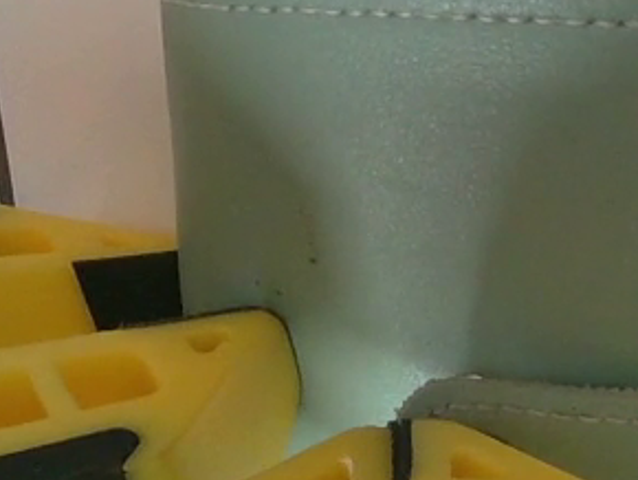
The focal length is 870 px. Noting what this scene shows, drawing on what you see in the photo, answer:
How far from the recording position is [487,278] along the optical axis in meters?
0.099

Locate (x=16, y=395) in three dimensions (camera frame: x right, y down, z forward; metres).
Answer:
(-0.033, 0.017, 0.099)

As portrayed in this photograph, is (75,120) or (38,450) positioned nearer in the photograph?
(38,450)

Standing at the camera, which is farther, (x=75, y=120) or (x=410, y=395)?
(x=75, y=120)

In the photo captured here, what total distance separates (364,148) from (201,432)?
0.036m

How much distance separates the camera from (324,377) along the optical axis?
0.118m

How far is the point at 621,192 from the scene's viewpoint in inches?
3.45

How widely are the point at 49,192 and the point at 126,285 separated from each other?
3.5cm

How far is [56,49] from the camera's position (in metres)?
0.145

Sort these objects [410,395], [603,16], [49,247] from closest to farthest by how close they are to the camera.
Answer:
[603,16] < [410,395] < [49,247]

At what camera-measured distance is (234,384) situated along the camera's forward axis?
0.342ft

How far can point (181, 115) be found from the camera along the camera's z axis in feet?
0.386

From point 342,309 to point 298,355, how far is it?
0.011 metres

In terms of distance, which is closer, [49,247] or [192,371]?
[192,371]

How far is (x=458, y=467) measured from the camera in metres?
0.083

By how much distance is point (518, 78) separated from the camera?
8.8 cm

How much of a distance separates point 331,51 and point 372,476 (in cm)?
4.7

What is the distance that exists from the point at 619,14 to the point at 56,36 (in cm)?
9.7

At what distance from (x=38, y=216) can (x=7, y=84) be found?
0.090 feet

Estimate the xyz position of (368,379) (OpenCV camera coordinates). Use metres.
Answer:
(0.007, 0.018, 0.114)

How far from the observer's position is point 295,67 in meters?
0.103

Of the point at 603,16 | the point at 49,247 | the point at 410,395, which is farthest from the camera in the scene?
the point at 49,247

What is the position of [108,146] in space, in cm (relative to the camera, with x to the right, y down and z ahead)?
(-3.5, -1.6, 14.7)
